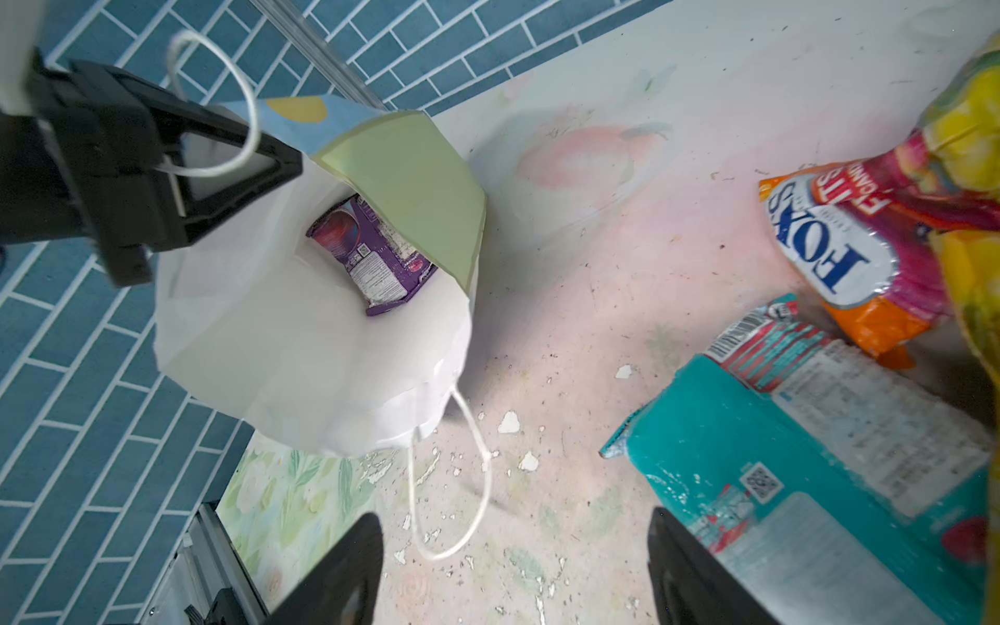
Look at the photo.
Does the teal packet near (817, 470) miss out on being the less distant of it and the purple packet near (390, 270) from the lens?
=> no
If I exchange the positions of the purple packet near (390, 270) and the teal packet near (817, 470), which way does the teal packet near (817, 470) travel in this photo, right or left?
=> left
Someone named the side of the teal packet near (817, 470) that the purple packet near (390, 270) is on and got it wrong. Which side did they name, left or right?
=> right
